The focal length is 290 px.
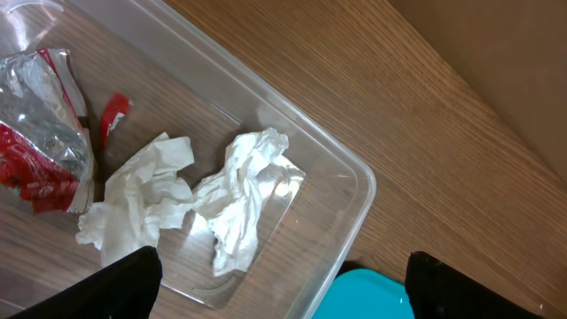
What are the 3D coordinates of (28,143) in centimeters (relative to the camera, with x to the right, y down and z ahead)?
(-17.3, -1.1, 19.3)

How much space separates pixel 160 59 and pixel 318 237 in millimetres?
227

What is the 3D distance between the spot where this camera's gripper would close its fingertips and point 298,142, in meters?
0.141

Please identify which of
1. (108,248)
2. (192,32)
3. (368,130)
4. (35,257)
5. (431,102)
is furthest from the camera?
(431,102)

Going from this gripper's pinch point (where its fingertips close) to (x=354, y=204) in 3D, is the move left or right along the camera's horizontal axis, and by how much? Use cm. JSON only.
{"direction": "right", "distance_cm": 5.2}

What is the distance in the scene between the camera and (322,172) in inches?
11.55

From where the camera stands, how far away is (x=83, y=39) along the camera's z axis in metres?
0.233

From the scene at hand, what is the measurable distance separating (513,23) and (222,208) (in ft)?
1.052

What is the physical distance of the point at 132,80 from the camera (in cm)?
24.5

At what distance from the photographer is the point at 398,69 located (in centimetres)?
33.0

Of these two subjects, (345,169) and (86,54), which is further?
(86,54)

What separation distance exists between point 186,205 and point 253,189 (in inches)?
2.30

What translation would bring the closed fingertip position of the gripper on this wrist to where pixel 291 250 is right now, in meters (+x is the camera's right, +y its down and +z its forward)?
(0.008, 0.059, 0.201)

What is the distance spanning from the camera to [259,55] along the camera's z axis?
0.919ft

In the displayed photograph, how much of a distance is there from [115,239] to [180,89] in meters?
0.133

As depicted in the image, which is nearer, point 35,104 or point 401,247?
point 35,104

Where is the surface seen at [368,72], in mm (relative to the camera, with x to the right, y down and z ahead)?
(92, -98, 318)

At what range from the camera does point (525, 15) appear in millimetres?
258

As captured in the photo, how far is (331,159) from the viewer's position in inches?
8.41

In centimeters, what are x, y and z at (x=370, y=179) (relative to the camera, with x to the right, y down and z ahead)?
(6.1, 1.3, 20.3)

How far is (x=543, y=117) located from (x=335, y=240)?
0.324 meters

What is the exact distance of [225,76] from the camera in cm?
18.8

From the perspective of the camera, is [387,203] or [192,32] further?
[387,203]

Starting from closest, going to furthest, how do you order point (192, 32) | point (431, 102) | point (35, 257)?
point (192, 32) < point (35, 257) < point (431, 102)

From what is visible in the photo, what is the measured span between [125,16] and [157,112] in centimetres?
7.7

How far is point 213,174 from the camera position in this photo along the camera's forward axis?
0.873 feet

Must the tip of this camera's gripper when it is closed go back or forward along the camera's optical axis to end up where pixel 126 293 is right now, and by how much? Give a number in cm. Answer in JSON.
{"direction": "back", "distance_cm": 2.0}
